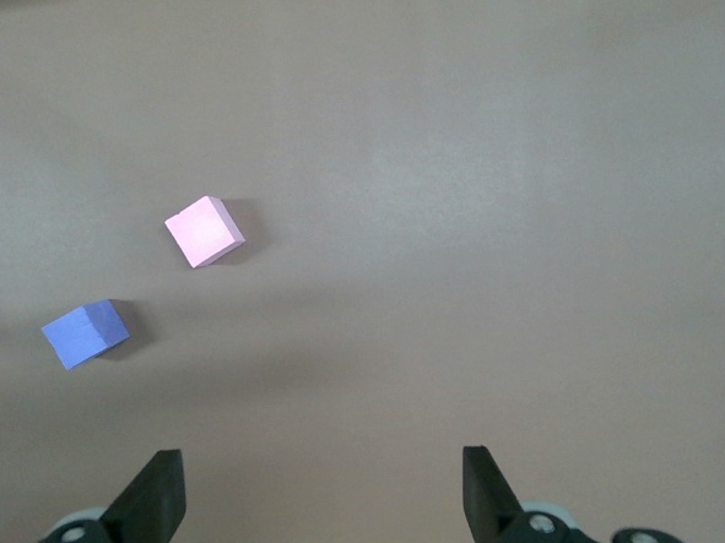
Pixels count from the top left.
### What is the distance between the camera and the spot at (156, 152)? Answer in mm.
601 millimeters.

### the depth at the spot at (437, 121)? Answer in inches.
24 inches.

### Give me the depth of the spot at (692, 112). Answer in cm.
60 centimeters.

